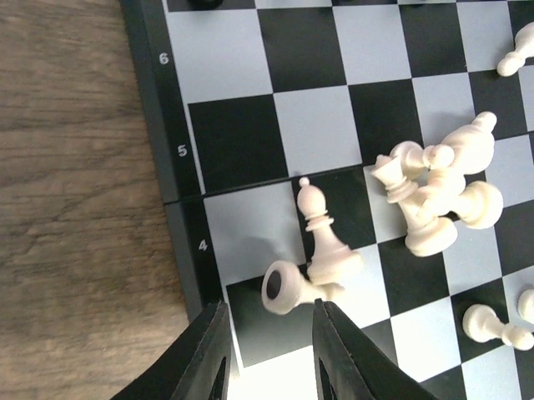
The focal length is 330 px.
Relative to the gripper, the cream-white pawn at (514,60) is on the right.
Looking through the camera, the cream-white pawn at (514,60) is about 147mm away.
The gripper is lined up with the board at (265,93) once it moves 2mm to the left and 57mm up.
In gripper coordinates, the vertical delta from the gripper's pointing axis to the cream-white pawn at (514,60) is 68mm up.
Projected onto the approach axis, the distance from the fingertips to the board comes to 55mm.
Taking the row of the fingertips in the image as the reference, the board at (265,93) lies above it.
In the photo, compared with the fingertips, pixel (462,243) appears higher.
